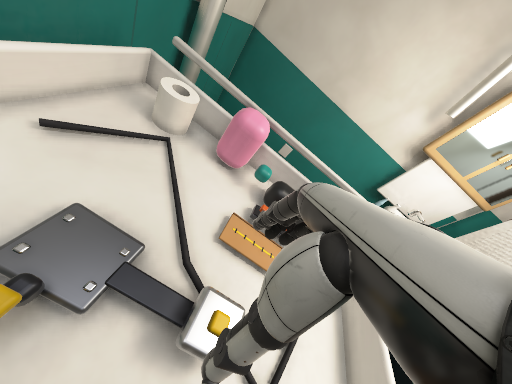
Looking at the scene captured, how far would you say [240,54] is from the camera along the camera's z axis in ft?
5.049

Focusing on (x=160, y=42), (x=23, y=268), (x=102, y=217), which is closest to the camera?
(x=23, y=268)

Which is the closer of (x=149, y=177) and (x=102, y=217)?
(x=102, y=217)

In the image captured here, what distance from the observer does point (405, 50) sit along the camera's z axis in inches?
49.55

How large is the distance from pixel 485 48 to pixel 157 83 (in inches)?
76.40

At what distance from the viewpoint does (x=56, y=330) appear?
246 mm

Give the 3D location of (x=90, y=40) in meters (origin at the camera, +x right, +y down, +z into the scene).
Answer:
(-0.480, -0.439, 0.530)

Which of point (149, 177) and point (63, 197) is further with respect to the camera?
point (149, 177)

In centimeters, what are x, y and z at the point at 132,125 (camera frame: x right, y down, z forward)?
(-34.6, -18.6, 51.2)

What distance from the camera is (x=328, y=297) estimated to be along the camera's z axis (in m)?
0.091

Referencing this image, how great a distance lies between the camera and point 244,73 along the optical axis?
1.612 meters

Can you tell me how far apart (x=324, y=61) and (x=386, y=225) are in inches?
68.77

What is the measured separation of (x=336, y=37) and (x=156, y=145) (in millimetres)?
1533

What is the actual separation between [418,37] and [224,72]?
1.367 metres

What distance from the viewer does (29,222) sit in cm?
28.9

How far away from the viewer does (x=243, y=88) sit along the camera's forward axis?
1685 mm

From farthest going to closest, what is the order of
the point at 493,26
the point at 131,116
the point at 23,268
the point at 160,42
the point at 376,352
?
the point at 493,26 → the point at 160,42 → the point at 131,116 → the point at 376,352 → the point at 23,268

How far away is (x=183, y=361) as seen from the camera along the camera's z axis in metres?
0.299

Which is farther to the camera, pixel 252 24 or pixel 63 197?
pixel 252 24

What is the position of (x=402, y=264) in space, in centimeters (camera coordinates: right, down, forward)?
(5.4, 2.7, 6.7)

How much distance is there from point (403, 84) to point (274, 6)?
3.628 ft

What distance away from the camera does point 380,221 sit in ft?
0.280

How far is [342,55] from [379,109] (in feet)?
1.693
